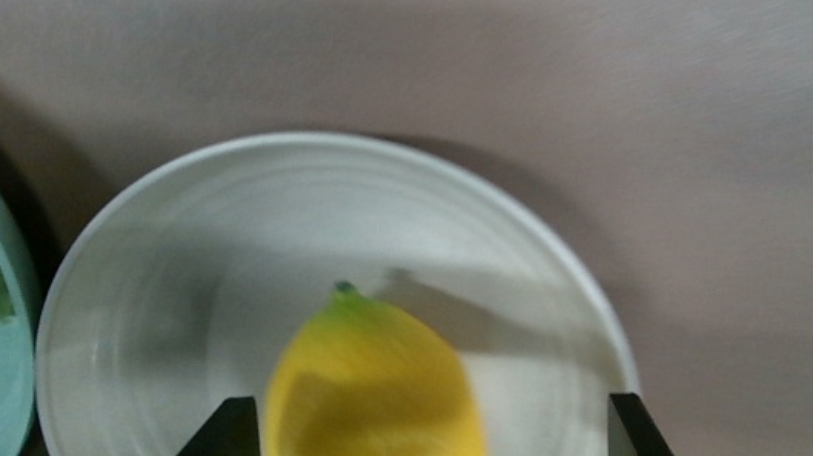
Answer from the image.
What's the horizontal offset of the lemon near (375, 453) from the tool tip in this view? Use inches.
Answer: Left by 0.6 in
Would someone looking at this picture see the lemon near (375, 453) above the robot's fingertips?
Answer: No
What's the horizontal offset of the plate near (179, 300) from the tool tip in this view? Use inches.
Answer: Left by 3.4 in
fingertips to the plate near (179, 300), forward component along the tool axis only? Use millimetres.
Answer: ~36 mm
